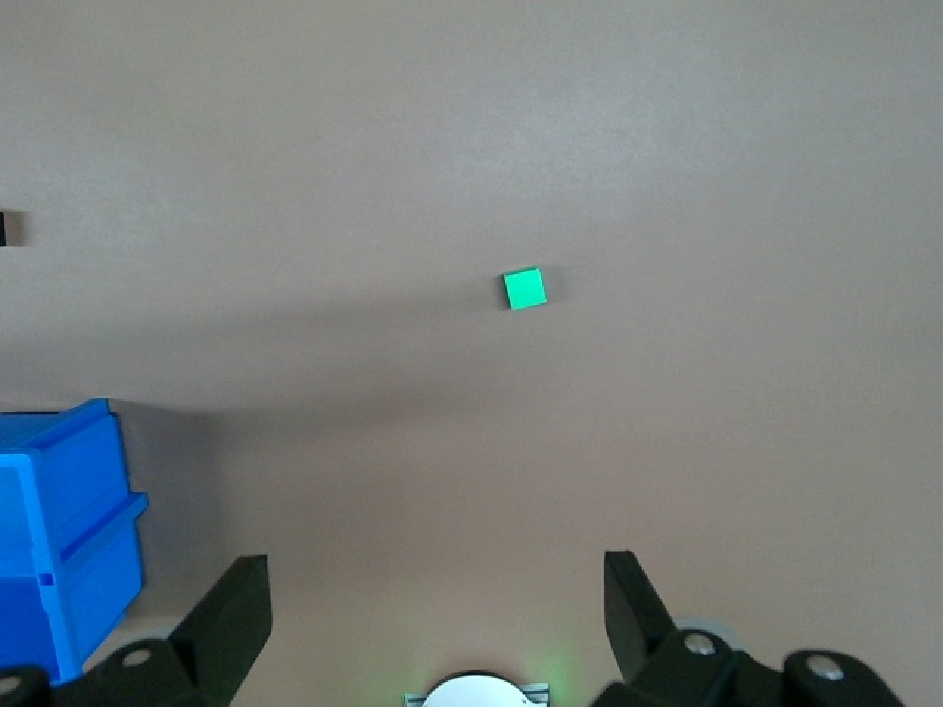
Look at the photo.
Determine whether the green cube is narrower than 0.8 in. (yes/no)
no
